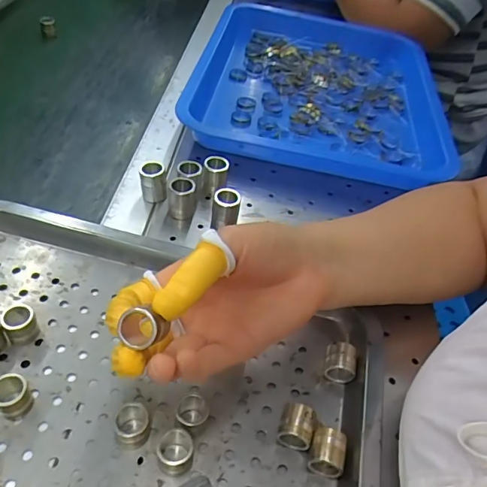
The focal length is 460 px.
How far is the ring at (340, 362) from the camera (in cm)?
31.2
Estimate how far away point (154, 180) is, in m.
0.41
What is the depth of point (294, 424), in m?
0.27
